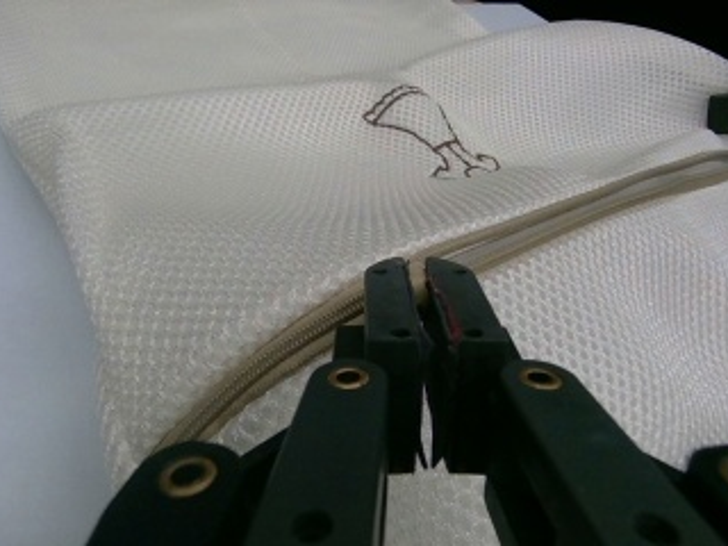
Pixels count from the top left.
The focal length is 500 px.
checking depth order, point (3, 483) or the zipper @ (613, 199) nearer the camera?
point (3, 483)
